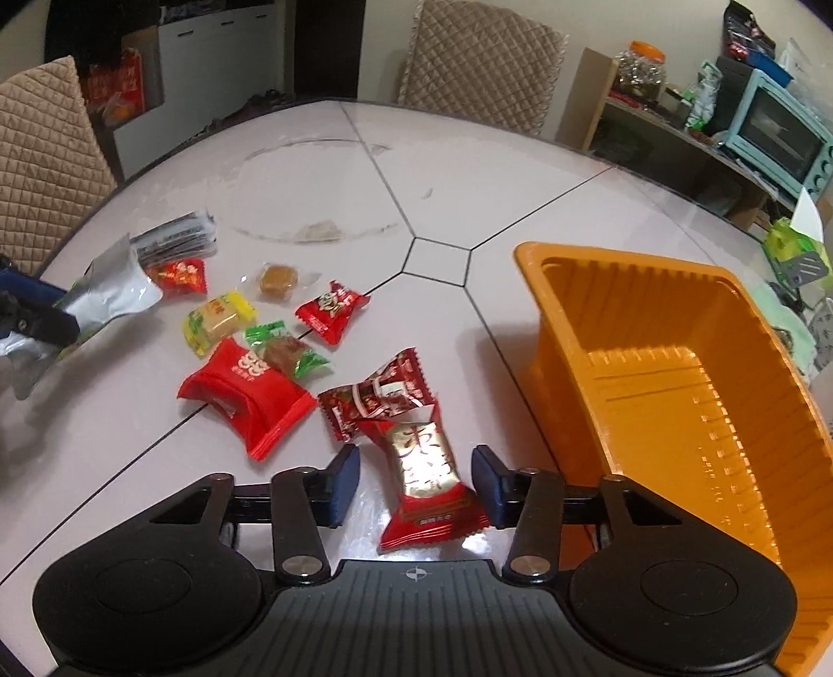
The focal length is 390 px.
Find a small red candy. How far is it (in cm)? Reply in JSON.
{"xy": [328, 313], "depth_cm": 21.8}
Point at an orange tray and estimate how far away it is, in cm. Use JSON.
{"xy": [660, 379], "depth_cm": 23.8}
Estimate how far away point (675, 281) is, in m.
0.219
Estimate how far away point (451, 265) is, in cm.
28.0
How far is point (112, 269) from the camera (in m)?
0.159
